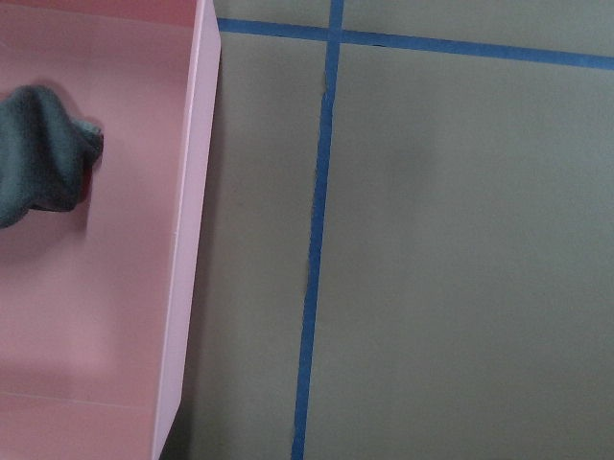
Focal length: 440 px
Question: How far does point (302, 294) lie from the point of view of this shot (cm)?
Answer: 35.8 cm

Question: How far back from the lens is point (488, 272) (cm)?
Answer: 36.2 cm

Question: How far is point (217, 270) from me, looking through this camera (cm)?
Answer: 35.5 cm

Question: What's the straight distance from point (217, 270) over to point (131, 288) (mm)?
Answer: 68 mm

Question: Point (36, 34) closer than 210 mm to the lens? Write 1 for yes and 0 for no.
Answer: 0

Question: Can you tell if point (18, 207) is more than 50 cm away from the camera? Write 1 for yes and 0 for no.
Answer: 0

